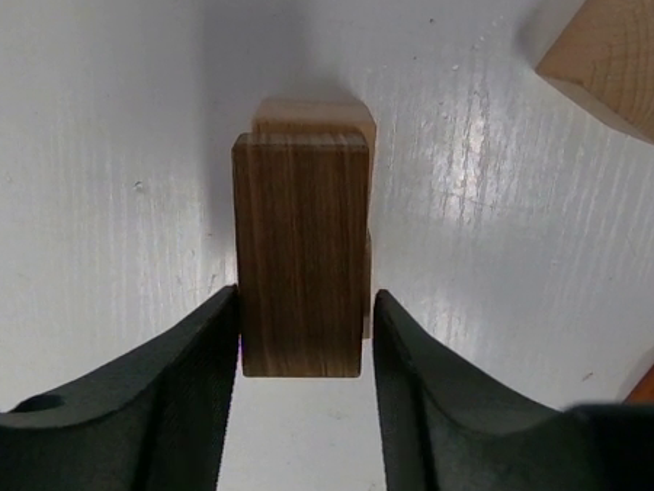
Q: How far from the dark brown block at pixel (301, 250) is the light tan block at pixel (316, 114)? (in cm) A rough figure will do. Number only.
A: 4
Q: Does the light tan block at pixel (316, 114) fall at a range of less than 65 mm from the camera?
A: No.
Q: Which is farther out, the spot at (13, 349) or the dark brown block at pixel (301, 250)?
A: spot at (13, 349)
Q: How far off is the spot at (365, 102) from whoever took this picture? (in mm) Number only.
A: 161
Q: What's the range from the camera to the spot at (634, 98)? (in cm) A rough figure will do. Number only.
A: 13
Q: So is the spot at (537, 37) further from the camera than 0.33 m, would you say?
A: No.
